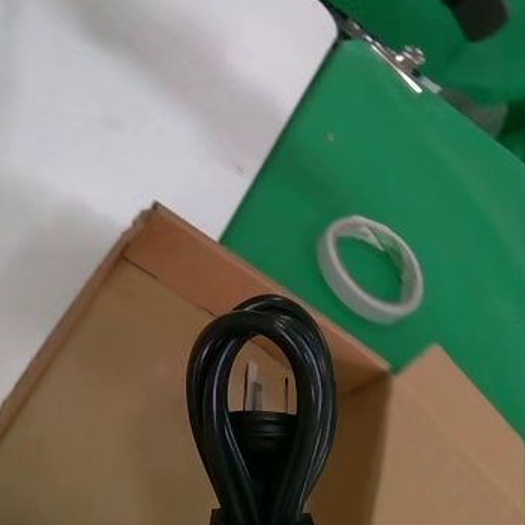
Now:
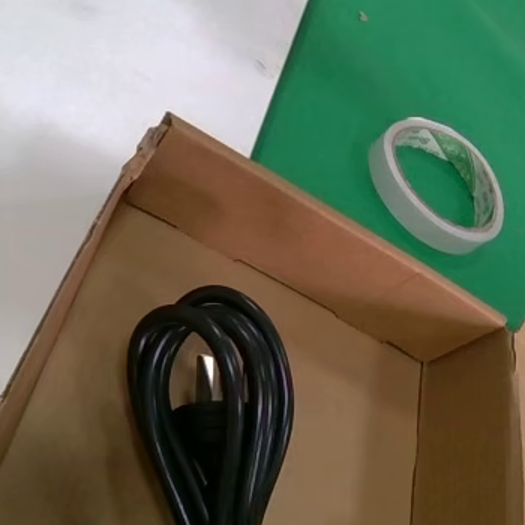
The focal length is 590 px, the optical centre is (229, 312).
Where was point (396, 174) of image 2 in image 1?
[334, 258]
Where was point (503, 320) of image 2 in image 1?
[387, 366]
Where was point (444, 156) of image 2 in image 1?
[381, 248]
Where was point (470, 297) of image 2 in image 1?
[363, 348]
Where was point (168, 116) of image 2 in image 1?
[155, 203]
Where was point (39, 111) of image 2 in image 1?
[74, 192]
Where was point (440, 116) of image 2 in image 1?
[381, 217]
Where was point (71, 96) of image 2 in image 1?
[97, 183]
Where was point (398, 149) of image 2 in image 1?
[340, 239]
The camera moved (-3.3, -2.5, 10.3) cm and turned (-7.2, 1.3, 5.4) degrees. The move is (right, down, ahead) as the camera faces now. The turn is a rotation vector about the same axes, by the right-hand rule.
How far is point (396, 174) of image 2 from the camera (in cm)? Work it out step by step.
Same point in image 1: (334, 258)
Lens distortion: small
Corrected for the turn = (334, 258) rotated by (7.2, -1.3, -5.4) degrees = (313, 173)
Shift in x = 313 − 396 = -83 px
Pixels from centre = 313 − 229 = 84 px
Depth = (focal length × move right − pixels from centre × move ahead) / shift = (590 × (-3.3) − 84 × 10.3) / (-83) = (-1947 − 865.2) / (-83) = -2812.2 / (-83) = 33.9 cm
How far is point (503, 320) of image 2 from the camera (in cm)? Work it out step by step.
Same point in image 1: (387, 366)
Lens distortion: small
Corrected for the turn = (387, 366) rotated by (7.2, -1.3, -5.4) degrees = (373, 277)
Shift in x = 373 − 503 = -130 px
Pixels from centre = 373 − 229 = 144 px
Depth = (focal length × move right − pixels from centre × move ahead) / shift = (590 × (-3.3) − 144 × 10.3) / (-130) = (-1947 − 1483.2) / (-130) = -3430.2 / (-130) = 26.4 cm
